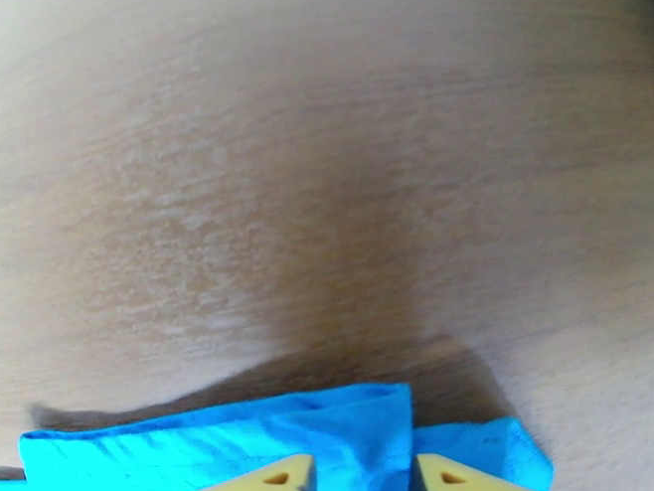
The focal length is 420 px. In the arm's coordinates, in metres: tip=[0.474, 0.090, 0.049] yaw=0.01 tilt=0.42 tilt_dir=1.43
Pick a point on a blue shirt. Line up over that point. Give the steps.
Blue shirt: at (287, 439)
Where the gripper would land: (379, 424)
Offset right in the picture ≈ -0.026 m
Offset up in the picture ≈ -0.007 m
Picture right, in the arm's axes = (cos(yaw), sin(yaw)) = (cos(0.01), sin(0.01)) = (1.000, 0.010)
Picture up, in the arm's axes = (-sin(yaw), cos(yaw)) = (-0.010, 1.000)
Move = offset right × picture right + offset up × picture up = -0.026 × (1.000, 0.010) + (-0.007) × (-0.010, 1.000) = (-0.026, -0.007) m
New position = tip + move = (0.474, 0.090) + (-0.026, -0.007) = (0.448, 0.083) m
Length of the move = √((-0.026)² + (-0.007)²) = 0.027 m
Lined up to begin with (within 0.02 m)? 0.027 ≥ 0.02, so no
